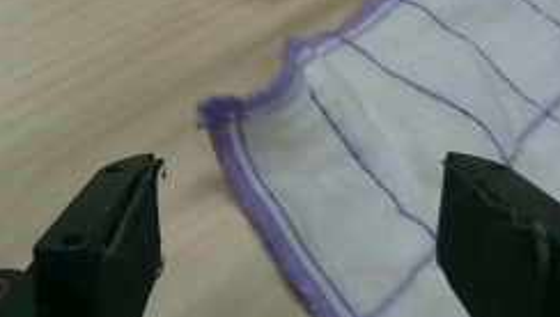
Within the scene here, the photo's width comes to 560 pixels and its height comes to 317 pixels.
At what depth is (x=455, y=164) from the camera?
0.098 m

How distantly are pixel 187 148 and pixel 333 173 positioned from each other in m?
0.051

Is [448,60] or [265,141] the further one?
[448,60]

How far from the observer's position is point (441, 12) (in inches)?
8.85

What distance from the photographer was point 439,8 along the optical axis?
8.89 inches

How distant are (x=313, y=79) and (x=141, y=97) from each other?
2.58 inches

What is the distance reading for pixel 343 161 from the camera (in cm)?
17.6

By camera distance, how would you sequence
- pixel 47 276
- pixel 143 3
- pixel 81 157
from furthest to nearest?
pixel 143 3 → pixel 81 157 → pixel 47 276

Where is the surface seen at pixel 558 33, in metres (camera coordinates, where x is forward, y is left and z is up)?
(0.228, -0.126, 0.057)

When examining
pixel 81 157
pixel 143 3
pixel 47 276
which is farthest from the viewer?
pixel 143 3

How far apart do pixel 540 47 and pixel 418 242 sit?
0.118 meters

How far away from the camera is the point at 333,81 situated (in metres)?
0.195

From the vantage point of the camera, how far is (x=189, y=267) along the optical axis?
5.85 inches

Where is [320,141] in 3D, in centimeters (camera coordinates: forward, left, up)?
(17.9, -1.4, 0.6)

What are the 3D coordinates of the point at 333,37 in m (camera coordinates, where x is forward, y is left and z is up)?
(0.207, -0.022, 0.050)

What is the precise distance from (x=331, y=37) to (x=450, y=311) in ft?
0.376

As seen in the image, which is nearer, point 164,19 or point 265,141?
point 265,141

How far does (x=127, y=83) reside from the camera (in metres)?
0.181

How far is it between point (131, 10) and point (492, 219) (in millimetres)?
167

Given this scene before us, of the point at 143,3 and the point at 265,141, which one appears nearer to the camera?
the point at 265,141

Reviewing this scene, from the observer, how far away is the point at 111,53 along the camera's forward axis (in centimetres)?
18.7

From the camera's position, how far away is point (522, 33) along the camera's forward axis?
0.738 feet

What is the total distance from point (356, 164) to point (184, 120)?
63mm
